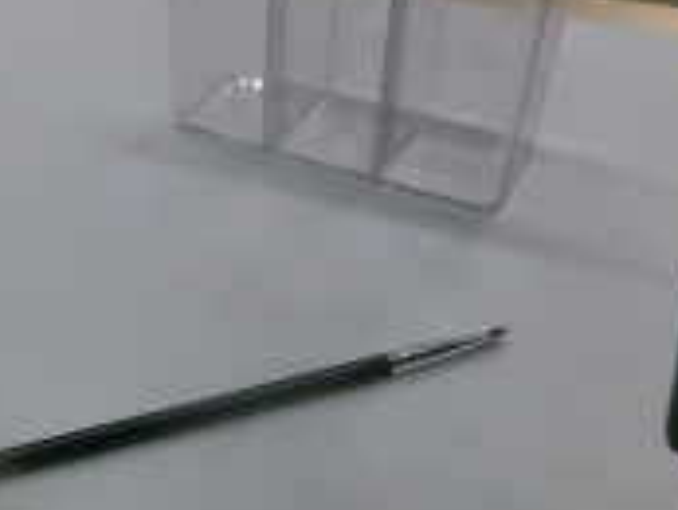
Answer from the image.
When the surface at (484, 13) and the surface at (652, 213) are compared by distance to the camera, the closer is the surface at (484, 13).
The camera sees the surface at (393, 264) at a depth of twenty-six centimetres.
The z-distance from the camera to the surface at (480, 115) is twenty-seven centimetres.
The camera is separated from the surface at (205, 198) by twenty-nine centimetres.
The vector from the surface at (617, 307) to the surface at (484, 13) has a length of nine centimetres.
